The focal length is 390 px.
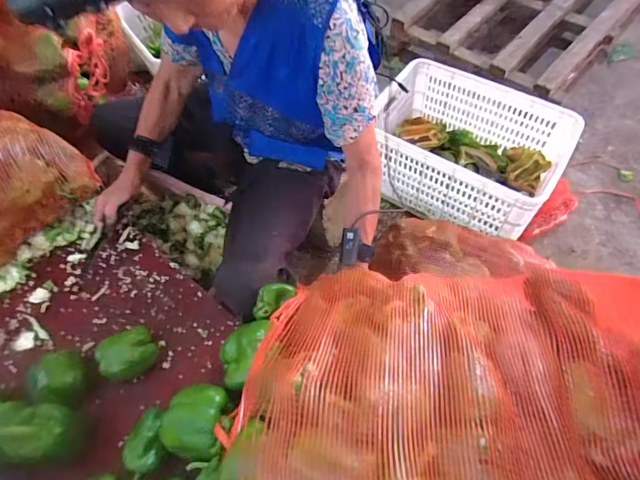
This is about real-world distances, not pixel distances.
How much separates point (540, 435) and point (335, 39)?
1.888ft

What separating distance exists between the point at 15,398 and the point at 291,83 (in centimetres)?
69.8

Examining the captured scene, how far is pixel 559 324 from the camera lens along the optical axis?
0.563 metres

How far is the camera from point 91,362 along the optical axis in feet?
2.319

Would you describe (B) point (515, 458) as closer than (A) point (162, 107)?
Yes

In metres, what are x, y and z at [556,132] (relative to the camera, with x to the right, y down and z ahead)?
(0.657, -0.298, 1.039)

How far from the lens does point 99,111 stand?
1.071 metres

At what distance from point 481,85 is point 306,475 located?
3.542 feet

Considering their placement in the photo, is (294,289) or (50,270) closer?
(294,289)

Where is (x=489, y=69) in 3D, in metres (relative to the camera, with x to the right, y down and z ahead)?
(0.622, -0.626, 1.372)

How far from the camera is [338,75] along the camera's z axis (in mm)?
588

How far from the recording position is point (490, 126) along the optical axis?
118.9 cm

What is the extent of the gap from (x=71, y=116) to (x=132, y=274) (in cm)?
50.4

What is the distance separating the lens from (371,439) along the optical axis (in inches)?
17.76

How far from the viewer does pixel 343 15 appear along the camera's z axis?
54.7 centimetres

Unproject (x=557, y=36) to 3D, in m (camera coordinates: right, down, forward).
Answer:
(0.930, -0.796, 1.436)

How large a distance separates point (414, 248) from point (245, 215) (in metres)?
0.421

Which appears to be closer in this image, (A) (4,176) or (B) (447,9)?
(A) (4,176)

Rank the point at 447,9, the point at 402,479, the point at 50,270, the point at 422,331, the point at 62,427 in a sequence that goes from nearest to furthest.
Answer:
the point at 402,479 < the point at 422,331 < the point at 62,427 < the point at 50,270 < the point at 447,9

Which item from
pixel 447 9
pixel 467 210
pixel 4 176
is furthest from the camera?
pixel 447 9

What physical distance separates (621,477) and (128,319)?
783 mm

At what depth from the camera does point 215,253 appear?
3.196ft

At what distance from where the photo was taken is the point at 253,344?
64.8 cm
